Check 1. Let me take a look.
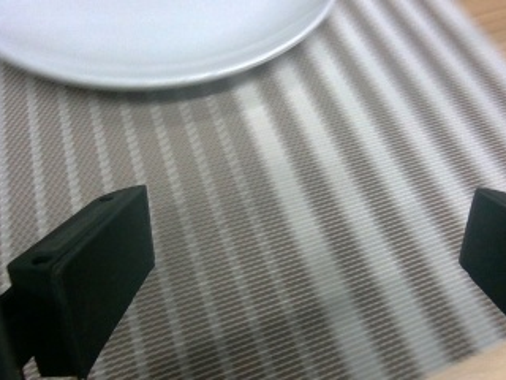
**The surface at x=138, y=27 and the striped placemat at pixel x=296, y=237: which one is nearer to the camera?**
the striped placemat at pixel x=296, y=237

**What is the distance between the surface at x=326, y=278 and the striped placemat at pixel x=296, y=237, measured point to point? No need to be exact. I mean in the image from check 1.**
19 mm

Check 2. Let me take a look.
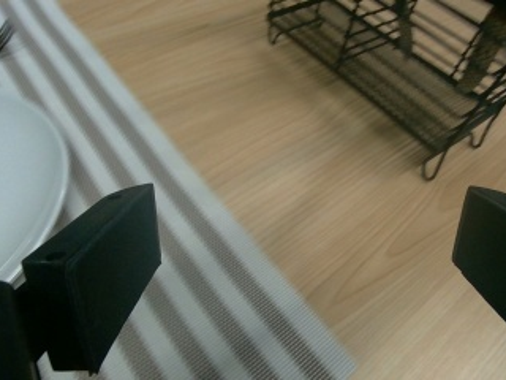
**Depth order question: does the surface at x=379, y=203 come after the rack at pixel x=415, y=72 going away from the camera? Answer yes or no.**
no

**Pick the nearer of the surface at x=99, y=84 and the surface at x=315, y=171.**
the surface at x=315, y=171

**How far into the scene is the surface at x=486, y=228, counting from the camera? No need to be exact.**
82 mm

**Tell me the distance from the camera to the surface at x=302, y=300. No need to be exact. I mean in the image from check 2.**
201 mm

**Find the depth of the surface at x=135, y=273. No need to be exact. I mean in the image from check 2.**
87 mm

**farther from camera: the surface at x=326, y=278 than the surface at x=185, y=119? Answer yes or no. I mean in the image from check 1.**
no

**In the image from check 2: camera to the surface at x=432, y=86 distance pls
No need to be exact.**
314 mm

